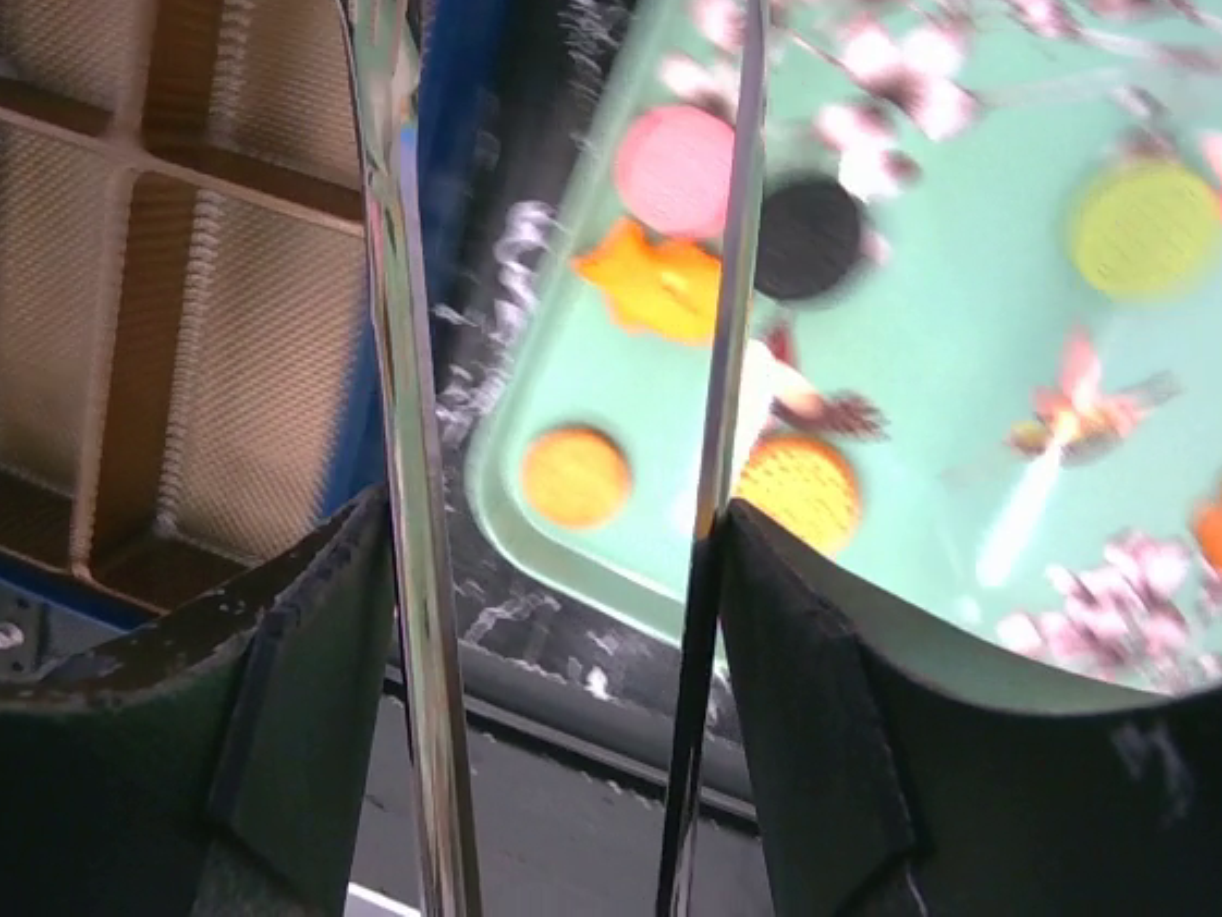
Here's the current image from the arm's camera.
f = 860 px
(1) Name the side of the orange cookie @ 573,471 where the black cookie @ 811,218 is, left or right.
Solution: right
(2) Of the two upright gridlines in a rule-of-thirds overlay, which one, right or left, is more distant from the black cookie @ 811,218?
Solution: left
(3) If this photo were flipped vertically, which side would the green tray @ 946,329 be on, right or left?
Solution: right
